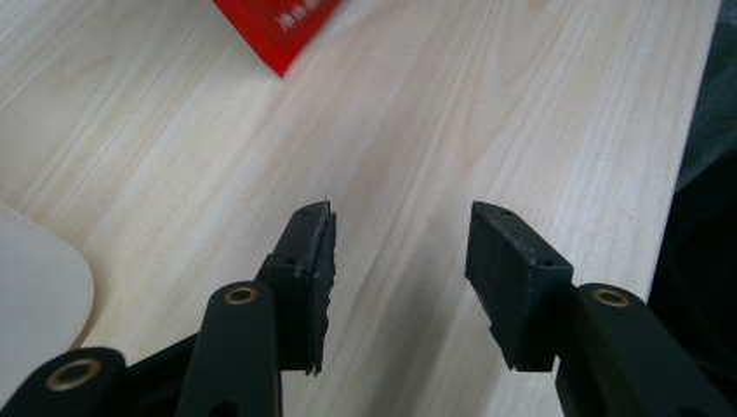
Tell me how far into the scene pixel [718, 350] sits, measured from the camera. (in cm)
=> Maybe 20.2 cm.
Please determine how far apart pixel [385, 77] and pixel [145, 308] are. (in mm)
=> roughly 125 mm
